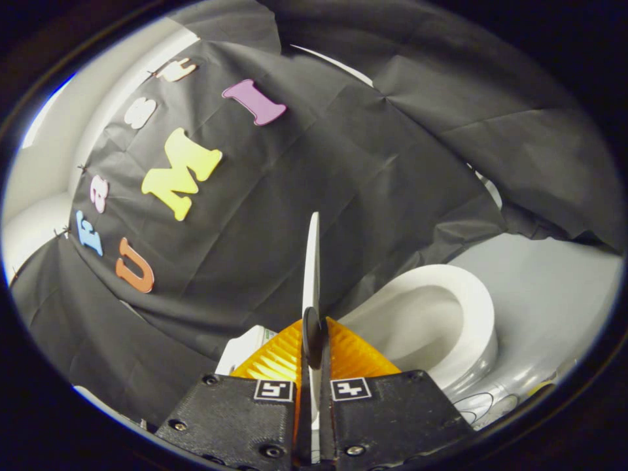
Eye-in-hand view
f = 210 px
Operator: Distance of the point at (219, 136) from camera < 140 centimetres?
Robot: yes
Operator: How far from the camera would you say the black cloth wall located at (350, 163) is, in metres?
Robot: Looks like 0.878 metres.
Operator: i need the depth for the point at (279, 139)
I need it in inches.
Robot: Around 31.9 inches.
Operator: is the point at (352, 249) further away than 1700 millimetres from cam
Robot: no
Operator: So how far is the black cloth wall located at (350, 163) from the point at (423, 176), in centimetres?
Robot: roughly 34.1 centimetres
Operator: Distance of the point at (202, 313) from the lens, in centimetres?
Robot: About 105.0 centimetres from the camera.
